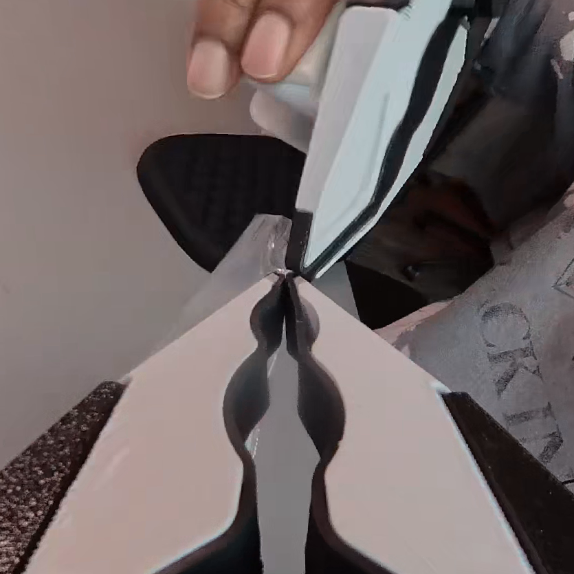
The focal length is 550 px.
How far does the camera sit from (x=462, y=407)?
91 mm

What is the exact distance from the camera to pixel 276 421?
314 mm

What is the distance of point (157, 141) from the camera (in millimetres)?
393

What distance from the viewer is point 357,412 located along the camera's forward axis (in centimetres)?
8.9

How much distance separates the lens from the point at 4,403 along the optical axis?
0.777 feet

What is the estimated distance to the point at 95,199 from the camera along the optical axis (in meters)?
0.346

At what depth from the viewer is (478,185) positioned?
1.532 meters

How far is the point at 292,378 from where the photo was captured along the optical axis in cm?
34.4
